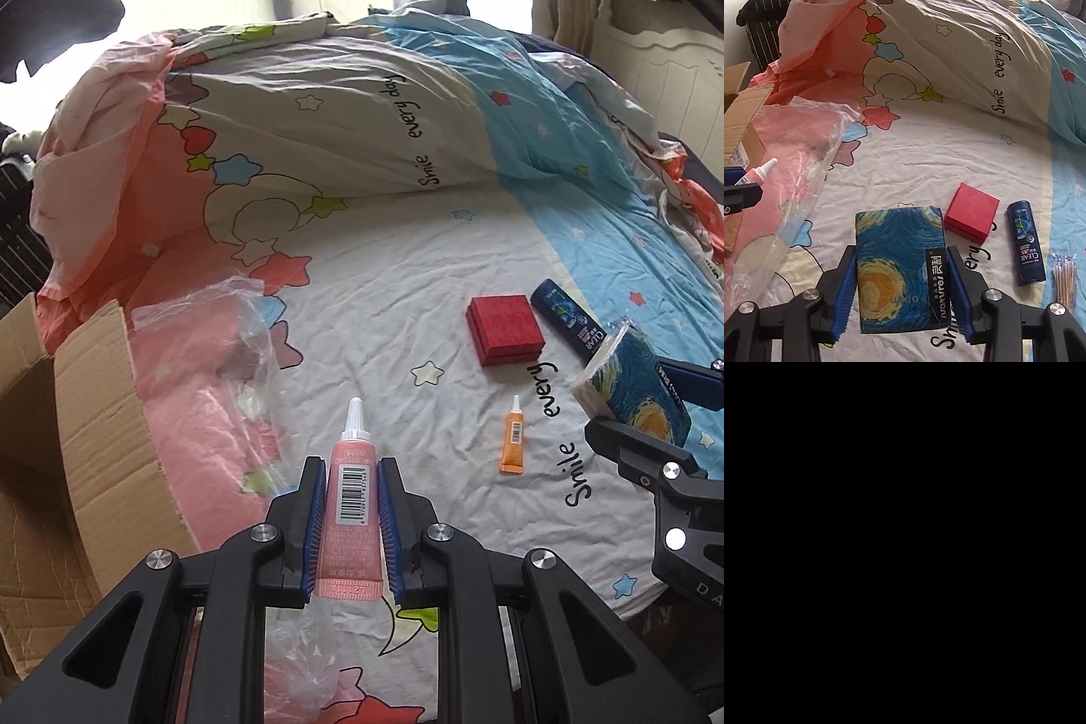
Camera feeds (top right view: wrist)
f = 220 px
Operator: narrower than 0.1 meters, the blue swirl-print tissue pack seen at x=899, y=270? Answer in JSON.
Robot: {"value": true}
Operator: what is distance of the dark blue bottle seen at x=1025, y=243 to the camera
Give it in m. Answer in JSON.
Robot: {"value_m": 0.291}
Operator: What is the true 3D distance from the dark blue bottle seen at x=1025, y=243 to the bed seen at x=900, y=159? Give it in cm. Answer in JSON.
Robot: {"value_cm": 25.7}
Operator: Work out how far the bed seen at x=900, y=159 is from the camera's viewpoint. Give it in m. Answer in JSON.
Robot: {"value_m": 0.403}
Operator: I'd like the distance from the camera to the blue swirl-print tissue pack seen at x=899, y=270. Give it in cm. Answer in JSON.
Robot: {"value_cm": 9.9}
